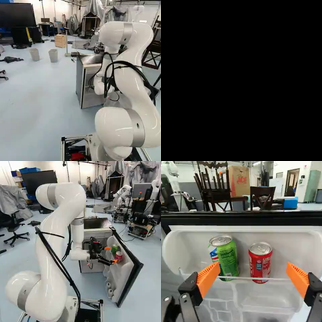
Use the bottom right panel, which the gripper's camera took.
Need to know the nearer one: the thin pale rail seen at (x=240, y=278) or the cardboard box seen at (x=239, y=181).
Answer:
thin pale rail
What's the end-to-end length of the green can seen at (x=224, y=257)? Give it in cm. Roughly is fine. Leave out the unit.
Answer:
10
The cardboard box seen at (x=239, y=181) to the green cabinet seen at (x=312, y=186), how far? Give it in cm. Roughly is fine. Leave out the unit.
Answer:
573
